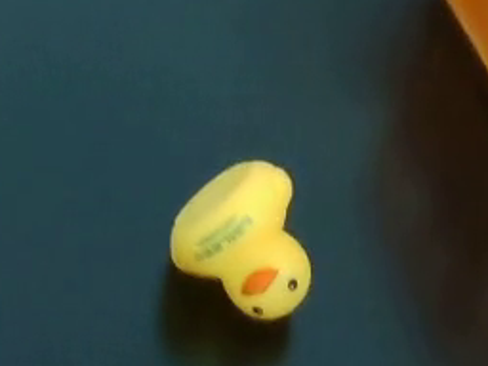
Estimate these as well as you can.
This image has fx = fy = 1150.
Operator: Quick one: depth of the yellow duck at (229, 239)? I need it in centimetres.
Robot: 37.9 cm
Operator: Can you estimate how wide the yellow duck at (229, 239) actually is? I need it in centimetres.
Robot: 4.8 cm
